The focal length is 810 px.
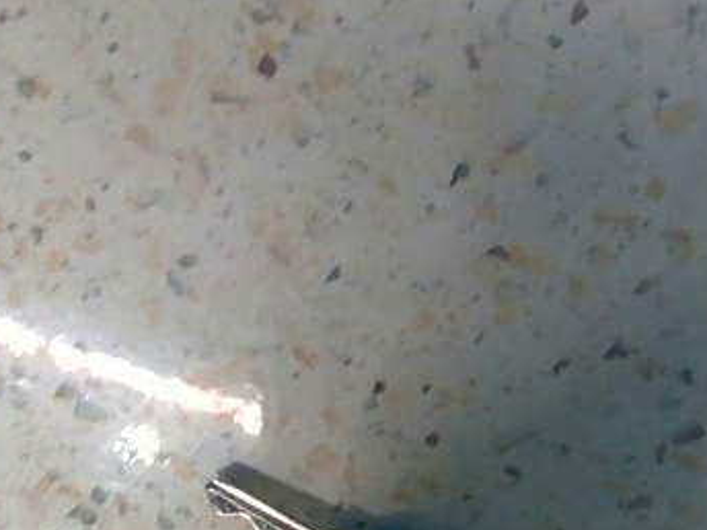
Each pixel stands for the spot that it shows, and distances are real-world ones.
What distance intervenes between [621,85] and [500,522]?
0.05 metres

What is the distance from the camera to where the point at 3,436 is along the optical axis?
3.82 inches

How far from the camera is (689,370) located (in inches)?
3.28

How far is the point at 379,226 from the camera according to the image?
3.35 inches

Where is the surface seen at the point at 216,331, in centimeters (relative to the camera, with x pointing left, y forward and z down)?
(1.5, 9.0, 0.8)

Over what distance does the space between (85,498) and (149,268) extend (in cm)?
3.1

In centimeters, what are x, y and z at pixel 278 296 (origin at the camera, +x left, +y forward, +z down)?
(0.8, 8.8, 0.4)

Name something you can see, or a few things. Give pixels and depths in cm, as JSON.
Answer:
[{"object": "key", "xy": [274, 516], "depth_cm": 9.4}, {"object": "desk", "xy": [668, 157], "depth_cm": 7.9}]

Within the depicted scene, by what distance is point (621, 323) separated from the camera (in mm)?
83

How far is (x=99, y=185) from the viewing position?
8.9 cm

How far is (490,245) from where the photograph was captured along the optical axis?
3.30 inches

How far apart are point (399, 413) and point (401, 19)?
41 mm

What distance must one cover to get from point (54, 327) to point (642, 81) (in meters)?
0.07

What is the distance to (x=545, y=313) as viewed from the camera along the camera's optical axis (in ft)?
0.28

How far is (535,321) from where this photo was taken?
0.278ft
